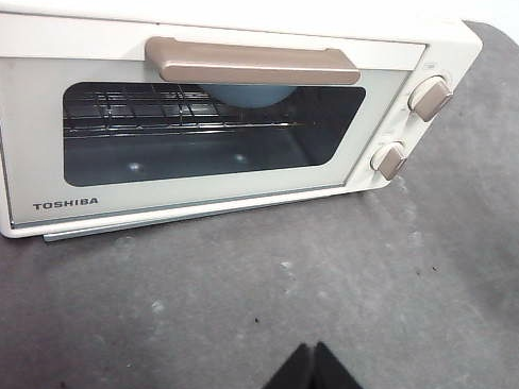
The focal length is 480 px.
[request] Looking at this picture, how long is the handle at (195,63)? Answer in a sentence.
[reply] I'd put the handle at (195,63) at 13.5cm.
